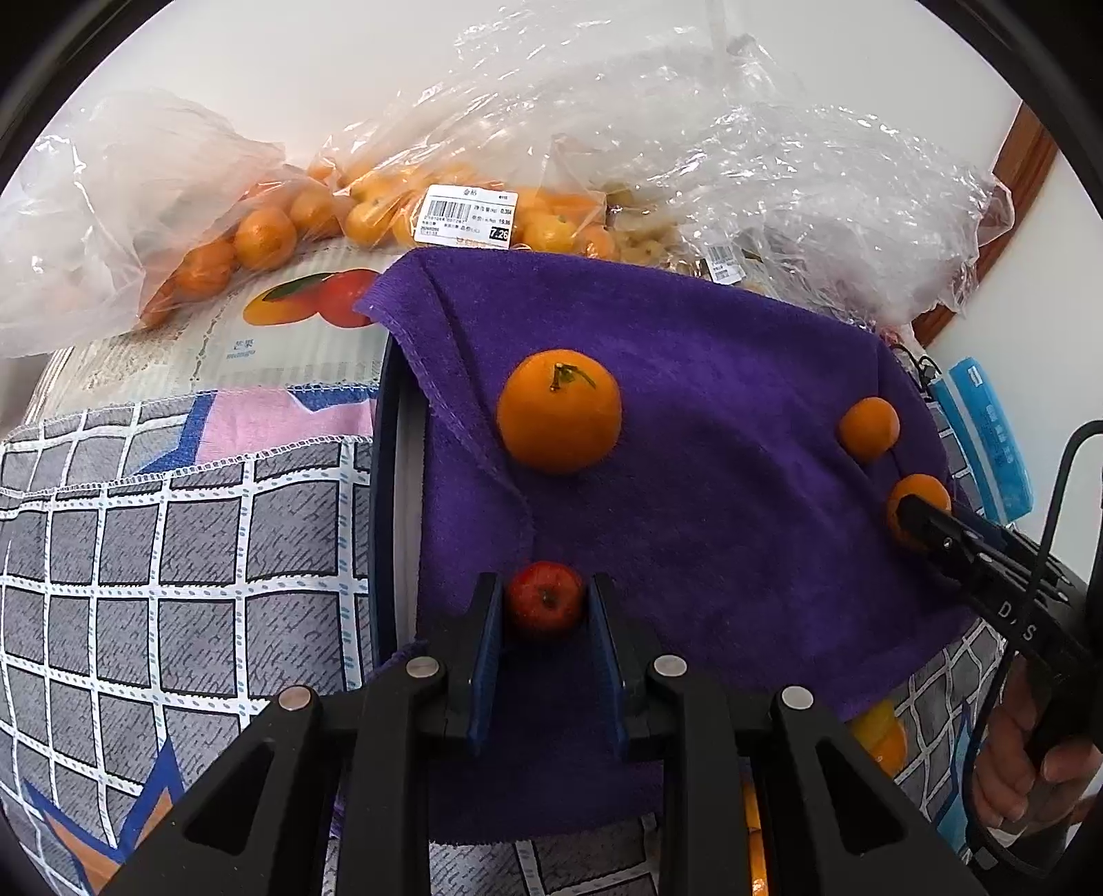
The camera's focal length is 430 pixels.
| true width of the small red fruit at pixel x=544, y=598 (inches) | 0.9 |
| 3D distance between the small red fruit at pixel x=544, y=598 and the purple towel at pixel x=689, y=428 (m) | 0.105 |
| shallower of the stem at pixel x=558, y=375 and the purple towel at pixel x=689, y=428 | stem |
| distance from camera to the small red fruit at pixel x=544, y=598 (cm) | 11.3 |
